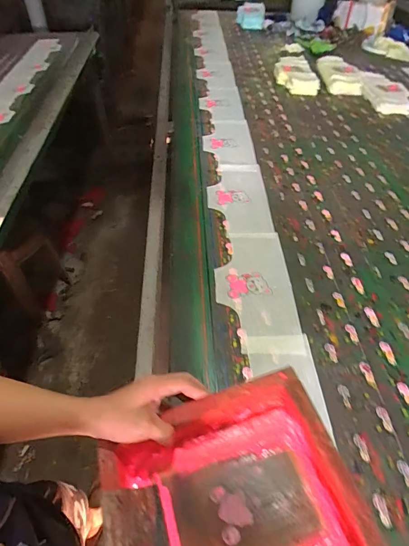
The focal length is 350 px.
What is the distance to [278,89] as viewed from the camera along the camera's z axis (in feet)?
4.429

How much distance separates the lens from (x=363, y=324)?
0.649 meters

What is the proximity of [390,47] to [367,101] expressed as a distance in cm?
73.3

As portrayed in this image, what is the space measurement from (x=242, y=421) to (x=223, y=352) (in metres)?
0.162

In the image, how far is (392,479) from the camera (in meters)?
0.485

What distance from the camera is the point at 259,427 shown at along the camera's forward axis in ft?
1.489

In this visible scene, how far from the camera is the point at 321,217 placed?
2.785 ft

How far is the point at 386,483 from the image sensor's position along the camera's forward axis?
0.481 m

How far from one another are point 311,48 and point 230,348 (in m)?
1.662

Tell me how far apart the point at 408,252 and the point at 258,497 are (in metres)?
0.623

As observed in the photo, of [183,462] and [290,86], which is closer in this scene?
[183,462]

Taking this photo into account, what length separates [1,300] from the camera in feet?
4.950

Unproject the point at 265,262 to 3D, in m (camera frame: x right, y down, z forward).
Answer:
(0.130, -0.023, 0.739)

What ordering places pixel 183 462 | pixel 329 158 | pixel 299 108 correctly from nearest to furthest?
pixel 183 462 < pixel 329 158 < pixel 299 108

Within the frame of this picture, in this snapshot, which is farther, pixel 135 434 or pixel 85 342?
pixel 85 342

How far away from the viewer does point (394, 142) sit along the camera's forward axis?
108.8 centimetres

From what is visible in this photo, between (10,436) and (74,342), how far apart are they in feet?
4.315

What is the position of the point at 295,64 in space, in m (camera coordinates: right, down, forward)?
(0.365, -0.832, 1.386)

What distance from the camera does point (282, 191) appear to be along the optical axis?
90.5 cm

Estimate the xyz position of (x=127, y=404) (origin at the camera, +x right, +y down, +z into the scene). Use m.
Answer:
(-0.089, 0.153, 0.404)

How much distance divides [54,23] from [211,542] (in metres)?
2.501

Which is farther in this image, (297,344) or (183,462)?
(297,344)

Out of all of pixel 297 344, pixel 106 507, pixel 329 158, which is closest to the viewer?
pixel 106 507
